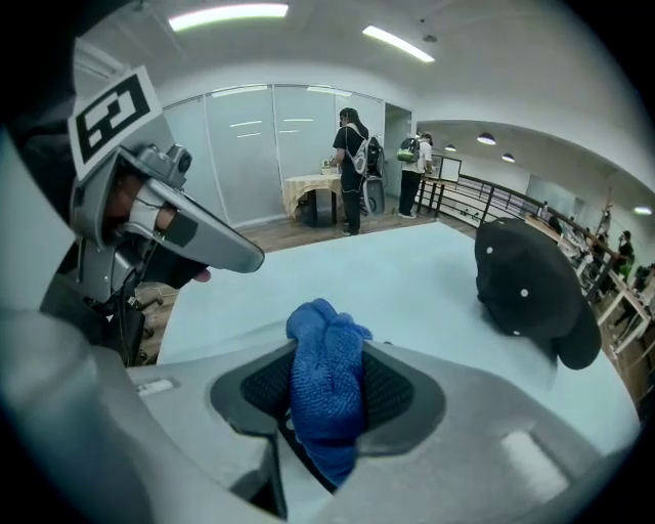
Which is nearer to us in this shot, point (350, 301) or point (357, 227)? point (350, 301)
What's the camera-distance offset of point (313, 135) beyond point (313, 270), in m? ~1.99 metres
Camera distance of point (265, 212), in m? ~2.73 metres
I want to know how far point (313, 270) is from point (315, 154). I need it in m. ~2.99 metres
